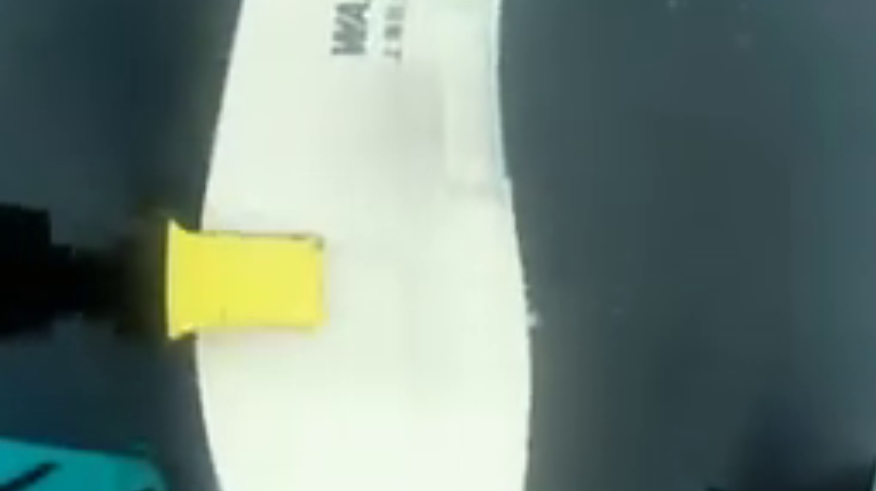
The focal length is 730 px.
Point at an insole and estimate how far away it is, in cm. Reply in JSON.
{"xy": [355, 197], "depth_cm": 17.7}
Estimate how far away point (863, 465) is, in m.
0.33
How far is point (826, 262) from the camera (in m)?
0.32
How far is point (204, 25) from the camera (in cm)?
34.7
